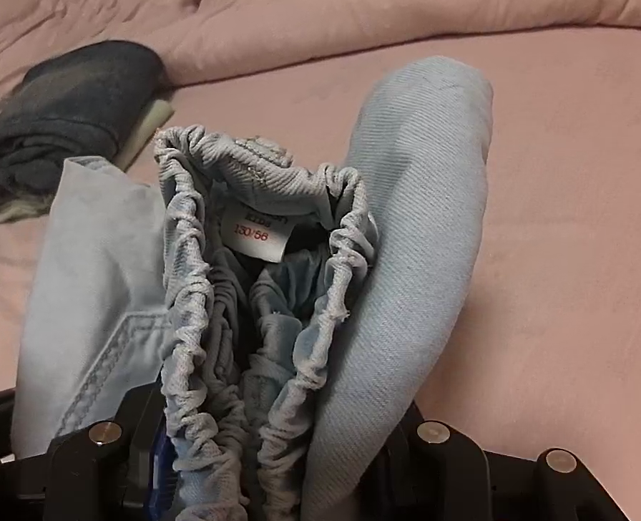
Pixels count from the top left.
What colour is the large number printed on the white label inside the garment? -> Red
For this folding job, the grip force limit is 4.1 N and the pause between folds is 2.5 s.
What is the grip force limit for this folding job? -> The grip force limit is 4.1 N.
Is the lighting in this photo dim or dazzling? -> Dim
Work out which of the point at (44,353) and the scrunched elastic waistband near (197,291) is closer to the camera. -> the scrunched elastic waistband near (197,291)
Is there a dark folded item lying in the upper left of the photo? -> Yes, a dark folded item lies in the upper left.
